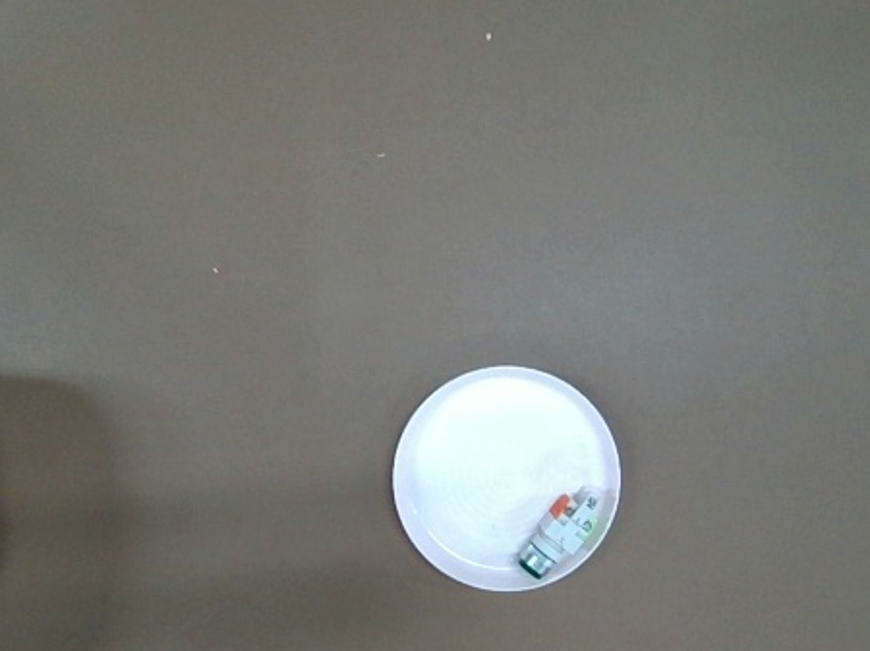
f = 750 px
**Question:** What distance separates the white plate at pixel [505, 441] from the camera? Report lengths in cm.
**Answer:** I'd estimate 61.6 centimetres.

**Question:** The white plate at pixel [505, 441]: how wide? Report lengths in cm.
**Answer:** 18.4 centimetres or so.

